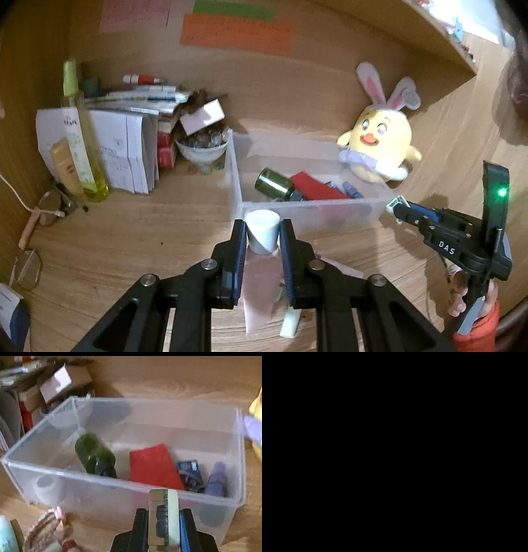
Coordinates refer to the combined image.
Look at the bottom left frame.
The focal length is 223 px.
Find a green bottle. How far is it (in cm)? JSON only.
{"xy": [95, 457], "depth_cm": 26.2}
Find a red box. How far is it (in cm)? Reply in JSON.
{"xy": [154, 464], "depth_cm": 28.7}
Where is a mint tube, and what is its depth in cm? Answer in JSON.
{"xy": [5, 539], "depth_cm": 19.8}
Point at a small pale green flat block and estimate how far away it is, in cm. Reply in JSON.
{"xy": [164, 523], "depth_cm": 11.3}
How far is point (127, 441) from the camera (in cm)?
35.1
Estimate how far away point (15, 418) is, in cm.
34.5
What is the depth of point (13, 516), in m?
0.243
